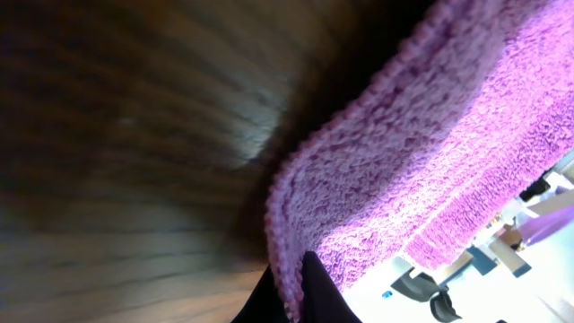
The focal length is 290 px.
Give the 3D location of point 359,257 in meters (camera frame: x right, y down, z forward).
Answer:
(0.038, 0.052, 0.159)

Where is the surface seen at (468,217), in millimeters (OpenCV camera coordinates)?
(141, 43, 227)

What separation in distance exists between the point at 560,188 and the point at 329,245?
1.210 m

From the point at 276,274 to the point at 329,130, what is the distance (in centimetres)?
3.6

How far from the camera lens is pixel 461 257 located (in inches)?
38.74

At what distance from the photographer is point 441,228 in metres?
0.236

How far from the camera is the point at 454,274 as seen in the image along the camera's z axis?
96.6cm

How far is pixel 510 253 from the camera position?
1334 mm

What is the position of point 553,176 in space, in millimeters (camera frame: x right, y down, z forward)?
(885, 47, 964)

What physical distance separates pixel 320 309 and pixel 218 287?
44 mm

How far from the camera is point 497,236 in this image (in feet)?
4.582

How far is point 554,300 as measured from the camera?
2.151 meters

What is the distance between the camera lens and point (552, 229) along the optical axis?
132.0cm

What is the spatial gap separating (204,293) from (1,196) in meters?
0.065

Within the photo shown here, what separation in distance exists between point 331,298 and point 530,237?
1.699 m

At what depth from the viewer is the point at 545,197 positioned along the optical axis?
3.205ft

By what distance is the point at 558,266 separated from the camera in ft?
6.619
